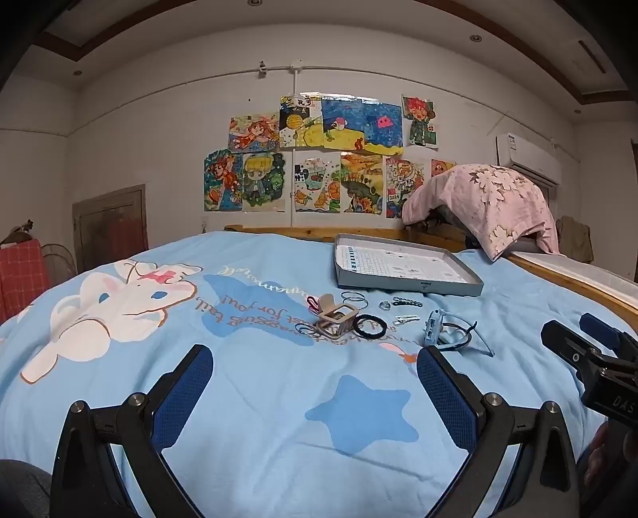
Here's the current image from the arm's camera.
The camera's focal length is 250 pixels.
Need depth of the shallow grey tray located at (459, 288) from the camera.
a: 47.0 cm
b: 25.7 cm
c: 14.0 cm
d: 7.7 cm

a

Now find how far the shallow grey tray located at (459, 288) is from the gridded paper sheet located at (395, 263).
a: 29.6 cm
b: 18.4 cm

b

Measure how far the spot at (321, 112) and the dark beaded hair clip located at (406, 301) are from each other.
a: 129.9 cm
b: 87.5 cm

a

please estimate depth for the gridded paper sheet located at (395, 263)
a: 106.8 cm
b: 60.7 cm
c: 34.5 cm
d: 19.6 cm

b

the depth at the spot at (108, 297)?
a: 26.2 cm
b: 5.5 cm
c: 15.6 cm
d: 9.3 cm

a

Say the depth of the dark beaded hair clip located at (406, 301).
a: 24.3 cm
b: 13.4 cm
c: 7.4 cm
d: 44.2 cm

d

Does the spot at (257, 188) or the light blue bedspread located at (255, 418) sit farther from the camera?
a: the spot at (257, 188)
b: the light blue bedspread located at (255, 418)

a

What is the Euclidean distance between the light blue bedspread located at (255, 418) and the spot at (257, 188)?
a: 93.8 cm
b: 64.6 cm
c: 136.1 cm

c

